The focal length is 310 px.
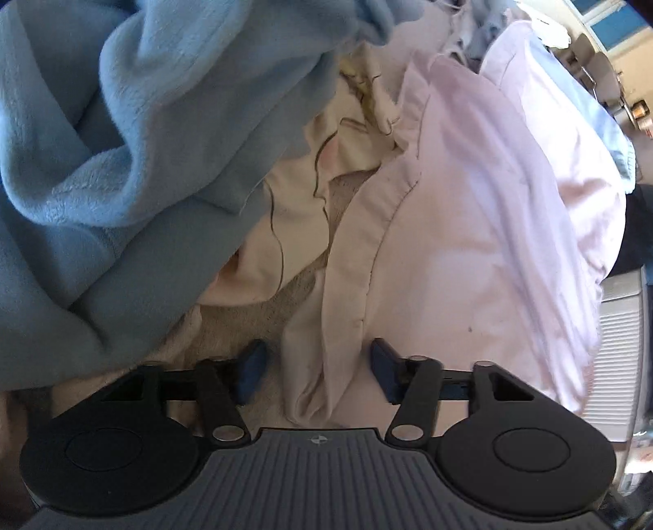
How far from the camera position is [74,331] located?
81 mm

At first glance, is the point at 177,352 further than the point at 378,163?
No

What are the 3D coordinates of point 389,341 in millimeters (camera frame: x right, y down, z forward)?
(39, 37, 159)

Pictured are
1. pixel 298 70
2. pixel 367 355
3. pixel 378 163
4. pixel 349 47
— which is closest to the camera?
pixel 298 70

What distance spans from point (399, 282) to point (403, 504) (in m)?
0.14

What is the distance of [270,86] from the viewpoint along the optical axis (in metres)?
0.09

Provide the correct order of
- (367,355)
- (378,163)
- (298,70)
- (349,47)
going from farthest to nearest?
(378,163), (367,355), (349,47), (298,70)

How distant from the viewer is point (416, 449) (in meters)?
0.05

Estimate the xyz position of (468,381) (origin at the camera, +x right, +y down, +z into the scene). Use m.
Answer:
(0.048, 0.034, 0.084)

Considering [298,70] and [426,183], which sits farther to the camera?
[426,183]

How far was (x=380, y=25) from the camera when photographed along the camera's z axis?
10.6 centimetres

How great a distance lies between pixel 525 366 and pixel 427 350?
0.329 ft

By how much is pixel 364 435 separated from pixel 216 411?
37 millimetres

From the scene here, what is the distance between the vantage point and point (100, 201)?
5.1 centimetres

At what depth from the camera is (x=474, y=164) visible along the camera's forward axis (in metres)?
0.20

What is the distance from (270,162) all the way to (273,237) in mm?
34

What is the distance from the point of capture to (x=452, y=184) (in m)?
0.19

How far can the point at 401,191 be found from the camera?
0.18 m

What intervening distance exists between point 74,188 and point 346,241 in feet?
0.45

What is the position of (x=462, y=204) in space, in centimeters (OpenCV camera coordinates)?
(10.0, -4.8, 19.1)

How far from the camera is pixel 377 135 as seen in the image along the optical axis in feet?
0.56

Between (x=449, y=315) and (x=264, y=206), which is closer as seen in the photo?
(x=264, y=206)

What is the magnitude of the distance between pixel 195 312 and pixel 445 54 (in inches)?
12.36
